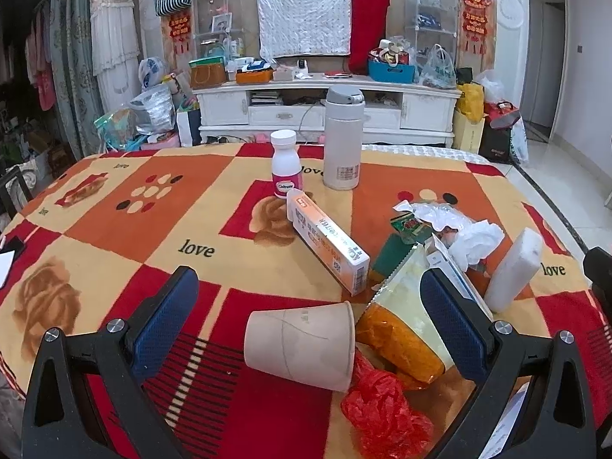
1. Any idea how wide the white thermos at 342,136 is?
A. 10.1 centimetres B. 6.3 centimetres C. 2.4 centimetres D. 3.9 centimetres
B
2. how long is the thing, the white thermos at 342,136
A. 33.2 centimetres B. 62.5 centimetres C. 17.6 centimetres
C
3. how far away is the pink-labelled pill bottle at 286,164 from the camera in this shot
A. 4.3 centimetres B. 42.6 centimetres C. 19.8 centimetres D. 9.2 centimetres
B
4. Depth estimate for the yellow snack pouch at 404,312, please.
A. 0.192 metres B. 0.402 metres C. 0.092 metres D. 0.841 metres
A
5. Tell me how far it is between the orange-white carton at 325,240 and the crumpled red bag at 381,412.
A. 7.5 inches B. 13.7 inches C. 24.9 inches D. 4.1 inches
A
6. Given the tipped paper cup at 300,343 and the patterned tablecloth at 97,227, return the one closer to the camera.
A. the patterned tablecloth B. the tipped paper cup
B
